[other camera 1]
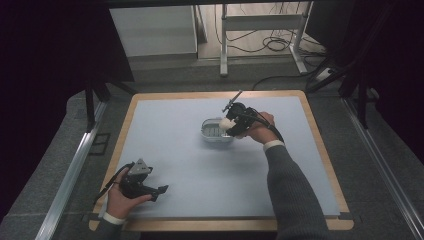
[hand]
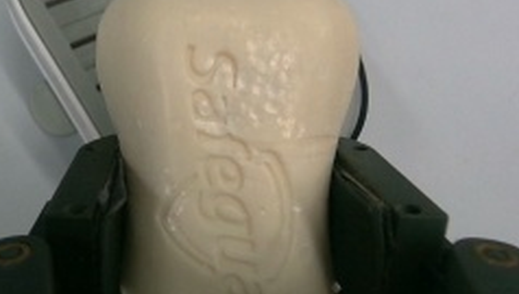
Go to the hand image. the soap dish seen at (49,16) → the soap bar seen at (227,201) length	92 mm
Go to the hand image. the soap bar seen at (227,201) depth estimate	81 mm
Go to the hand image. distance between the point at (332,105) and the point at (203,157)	25 mm
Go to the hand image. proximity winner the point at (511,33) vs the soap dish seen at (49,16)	The soap dish seen at (49,16)
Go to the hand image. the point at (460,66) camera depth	245 mm
